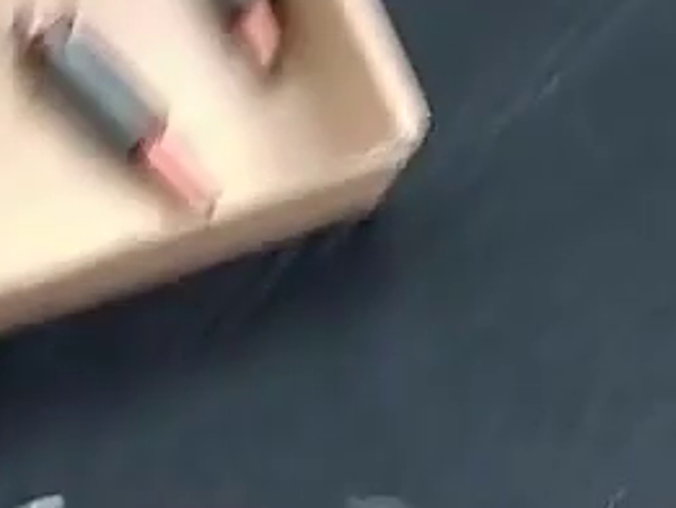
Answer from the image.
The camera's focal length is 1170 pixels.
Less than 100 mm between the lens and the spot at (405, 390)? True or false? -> False
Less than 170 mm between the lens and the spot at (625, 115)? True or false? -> False
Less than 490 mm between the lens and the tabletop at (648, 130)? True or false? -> True
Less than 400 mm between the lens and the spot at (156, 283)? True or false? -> True
